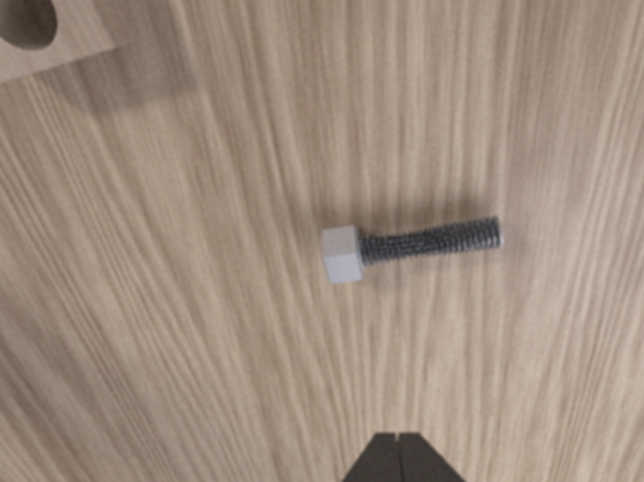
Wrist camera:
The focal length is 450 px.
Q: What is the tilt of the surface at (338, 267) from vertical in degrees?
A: around 90 deg
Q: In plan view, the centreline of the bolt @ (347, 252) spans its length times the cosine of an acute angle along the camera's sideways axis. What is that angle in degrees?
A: around 13 deg
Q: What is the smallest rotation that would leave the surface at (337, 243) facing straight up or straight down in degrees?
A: around 60 deg
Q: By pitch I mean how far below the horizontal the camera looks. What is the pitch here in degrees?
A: around 60 deg
